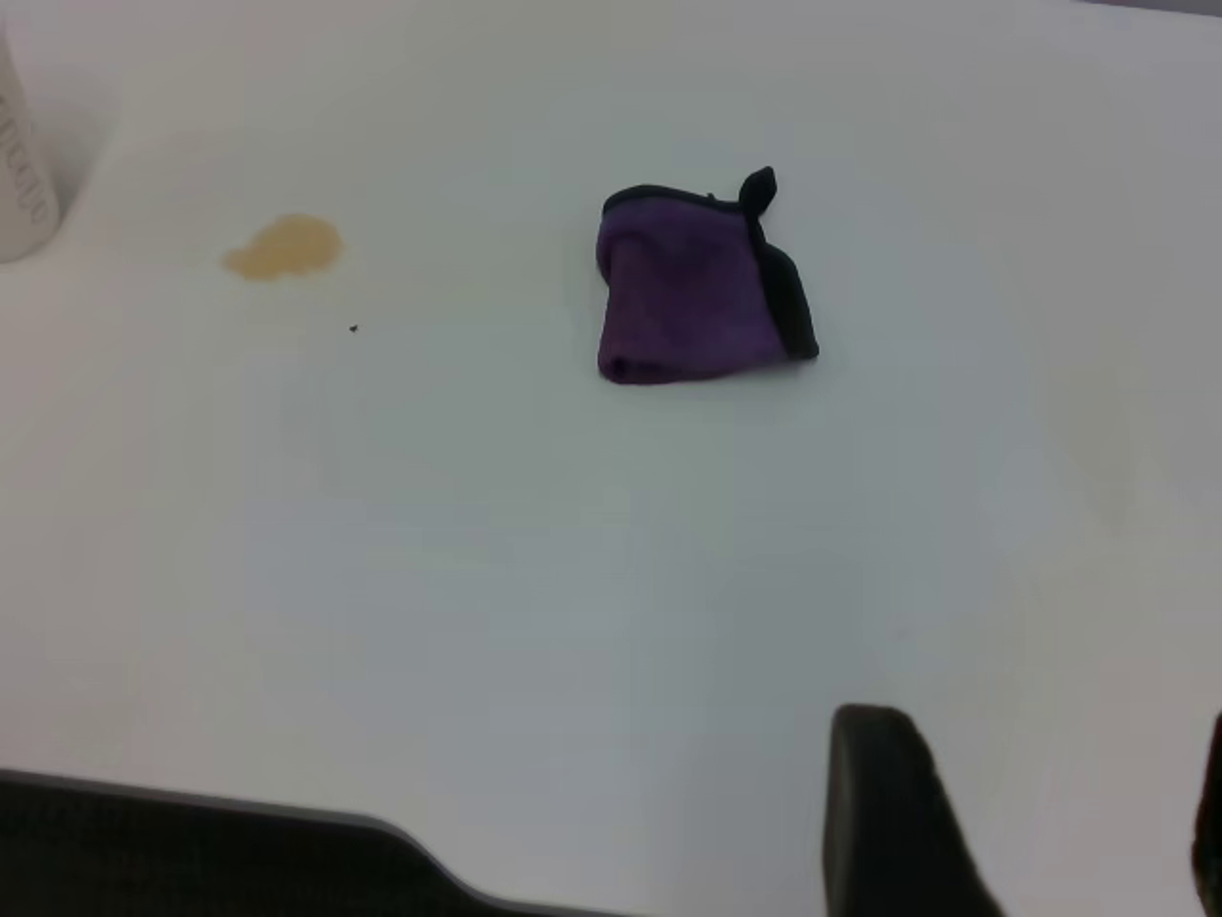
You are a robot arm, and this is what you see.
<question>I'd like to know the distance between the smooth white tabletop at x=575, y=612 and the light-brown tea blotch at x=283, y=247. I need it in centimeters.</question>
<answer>26.8 cm.</answer>
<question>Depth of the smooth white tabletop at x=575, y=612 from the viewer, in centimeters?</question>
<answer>51.9 cm.</answer>
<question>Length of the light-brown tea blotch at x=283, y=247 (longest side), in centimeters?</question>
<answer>6.1 cm.</answer>
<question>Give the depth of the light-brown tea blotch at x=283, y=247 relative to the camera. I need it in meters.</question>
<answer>0.630 m.</answer>
